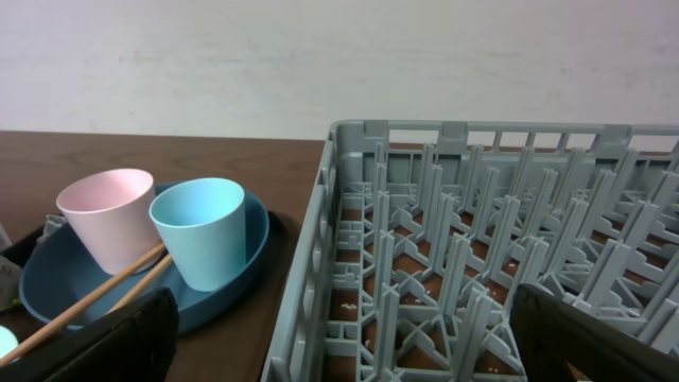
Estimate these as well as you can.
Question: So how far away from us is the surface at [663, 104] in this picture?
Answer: That's 535 millimeters.

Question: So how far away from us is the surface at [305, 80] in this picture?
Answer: That's 571 millimeters.

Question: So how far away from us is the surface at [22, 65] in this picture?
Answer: That's 610 millimeters.

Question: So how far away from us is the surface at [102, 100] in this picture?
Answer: That's 627 millimeters.

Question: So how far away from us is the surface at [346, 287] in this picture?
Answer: That's 313 millimeters.

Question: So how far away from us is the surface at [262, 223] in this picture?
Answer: That's 331 millimeters.

